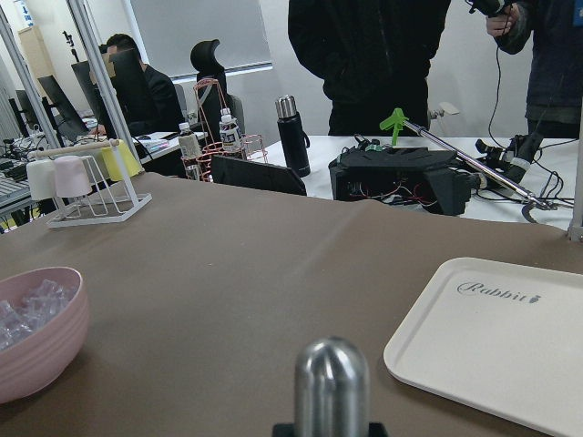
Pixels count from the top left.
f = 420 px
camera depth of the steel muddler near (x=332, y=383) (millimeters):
130
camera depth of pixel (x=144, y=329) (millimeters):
577
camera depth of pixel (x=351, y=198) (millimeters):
1005
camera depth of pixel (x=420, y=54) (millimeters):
1506
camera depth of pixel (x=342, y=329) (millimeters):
493
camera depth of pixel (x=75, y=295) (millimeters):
503
